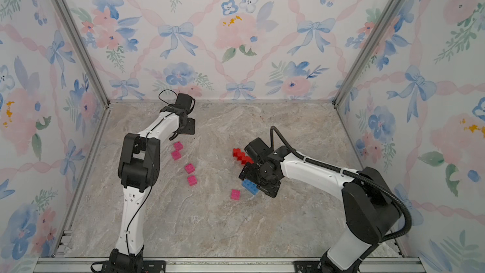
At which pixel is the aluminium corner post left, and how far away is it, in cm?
(101, 90), 118.3 cm
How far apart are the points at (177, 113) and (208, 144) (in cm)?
33.2
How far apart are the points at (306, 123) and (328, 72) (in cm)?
25.9
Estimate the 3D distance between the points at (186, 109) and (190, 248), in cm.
46.6
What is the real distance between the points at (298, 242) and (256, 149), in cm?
37.2
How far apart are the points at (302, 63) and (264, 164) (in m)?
0.64
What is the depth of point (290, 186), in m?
0.95
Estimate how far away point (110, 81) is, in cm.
117.8
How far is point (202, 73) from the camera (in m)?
1.15
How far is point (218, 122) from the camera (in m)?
1.15
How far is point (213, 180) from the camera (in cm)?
96.3
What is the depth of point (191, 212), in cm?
88.4
